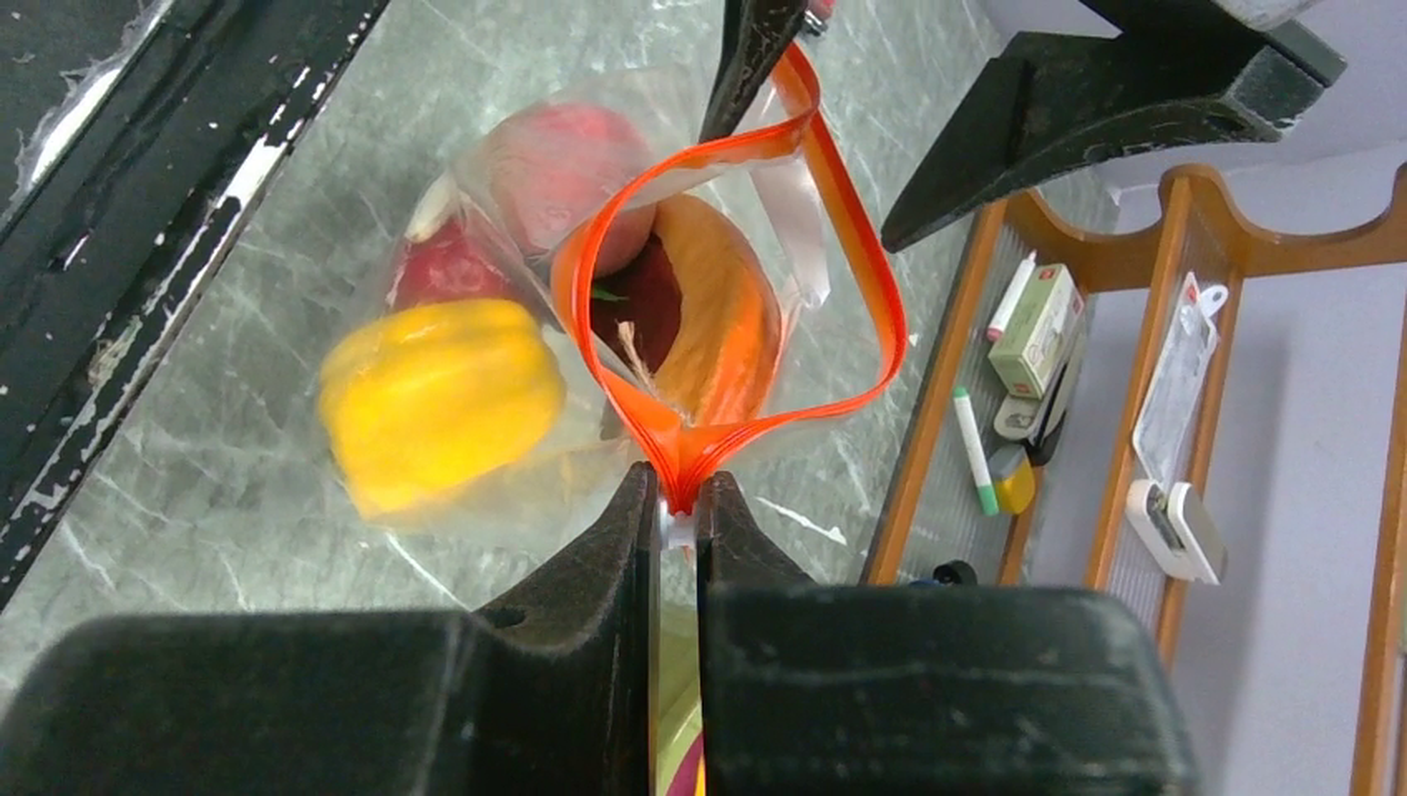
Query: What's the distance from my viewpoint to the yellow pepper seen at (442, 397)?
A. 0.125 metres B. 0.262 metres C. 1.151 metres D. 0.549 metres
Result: B
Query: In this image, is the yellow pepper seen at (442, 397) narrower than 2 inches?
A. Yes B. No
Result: B
